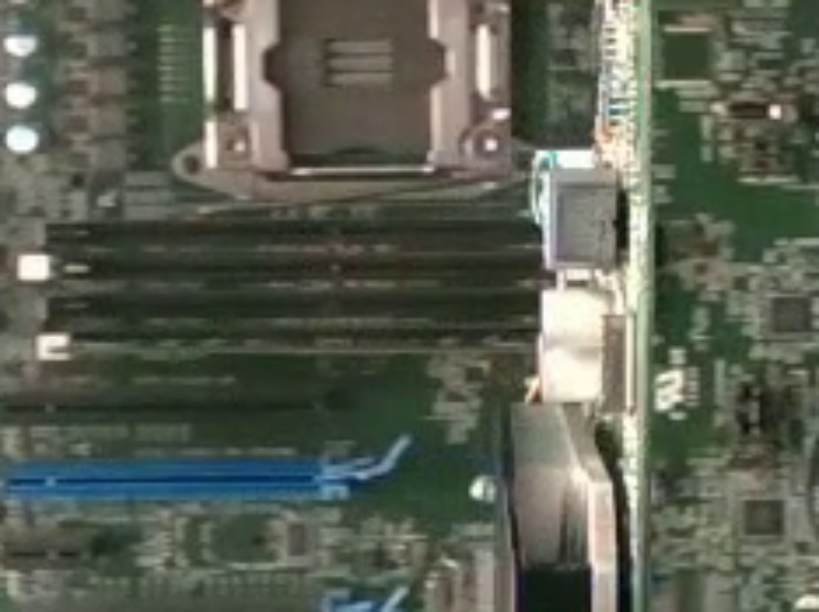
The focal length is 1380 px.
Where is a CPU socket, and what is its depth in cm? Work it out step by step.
Location: (351, 40)
Edge pixels: (206, 66), (507, 61)
Span in the image = sqrt((507 - 206)^2 + (66 - 61)^2) = 301 px
Real span ≈ 8.3 cm
Depth = focal length * real span / span in the image = 1380 * 8.3 / 301 = 38.1 cm
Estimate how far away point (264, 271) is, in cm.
38.5
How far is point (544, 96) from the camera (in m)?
0.390
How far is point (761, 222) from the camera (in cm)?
39.3
